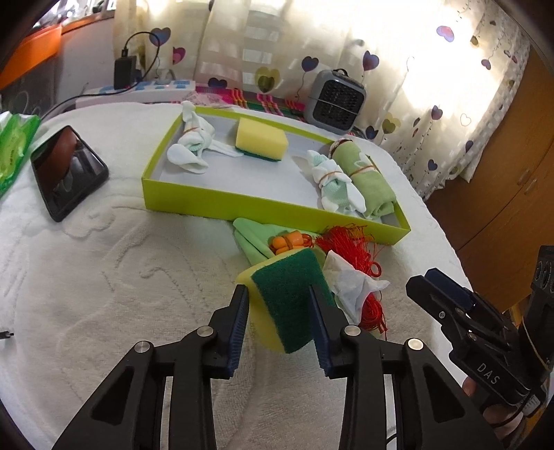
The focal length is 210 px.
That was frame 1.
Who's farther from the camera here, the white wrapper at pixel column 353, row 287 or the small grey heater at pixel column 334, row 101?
small grey heater

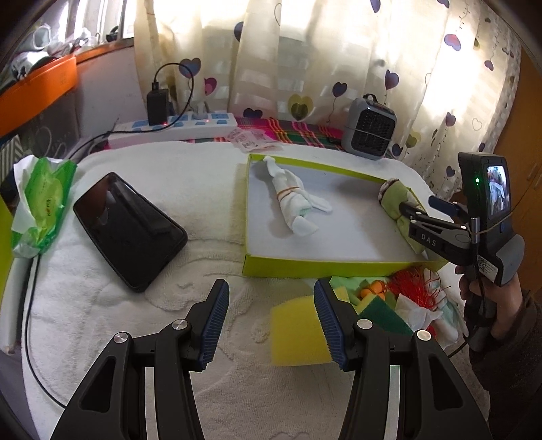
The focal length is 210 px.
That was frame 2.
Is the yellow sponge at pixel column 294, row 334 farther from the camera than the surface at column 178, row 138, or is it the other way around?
surface at column 178, row 138

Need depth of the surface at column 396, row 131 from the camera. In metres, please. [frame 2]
0.500

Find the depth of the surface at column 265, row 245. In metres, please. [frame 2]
0.204

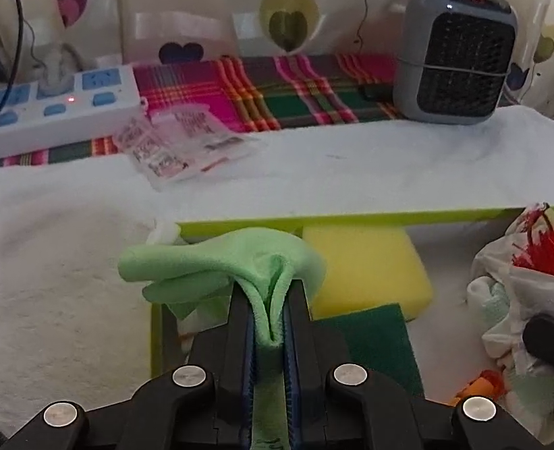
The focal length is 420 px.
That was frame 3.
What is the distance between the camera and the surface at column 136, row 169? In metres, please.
0.268

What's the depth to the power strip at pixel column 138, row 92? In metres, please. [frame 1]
0.259

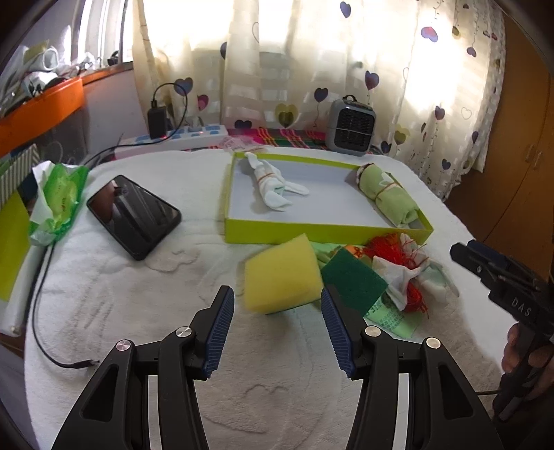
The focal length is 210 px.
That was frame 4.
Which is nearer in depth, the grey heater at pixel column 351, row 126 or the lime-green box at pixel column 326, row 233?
lime-green box

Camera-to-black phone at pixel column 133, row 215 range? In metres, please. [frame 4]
0.213

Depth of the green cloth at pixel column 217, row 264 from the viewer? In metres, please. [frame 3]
0.118

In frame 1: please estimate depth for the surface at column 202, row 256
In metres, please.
0.154

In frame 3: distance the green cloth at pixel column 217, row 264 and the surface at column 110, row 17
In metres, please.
0.328

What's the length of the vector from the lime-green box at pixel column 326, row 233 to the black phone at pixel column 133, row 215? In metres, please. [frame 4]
0.223

